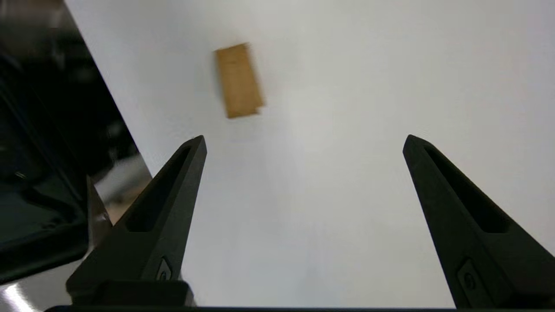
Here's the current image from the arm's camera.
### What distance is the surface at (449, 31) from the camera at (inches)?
Approximately 14.1 in.

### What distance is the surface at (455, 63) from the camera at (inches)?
Approximately 14.6 in.

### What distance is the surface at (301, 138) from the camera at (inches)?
Approximately 14.5 in.

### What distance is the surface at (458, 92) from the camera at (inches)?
Approximately 15.1 in.

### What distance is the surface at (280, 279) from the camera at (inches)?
Approximately 16.7 in.

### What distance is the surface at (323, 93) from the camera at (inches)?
Approximately 14.0 in.

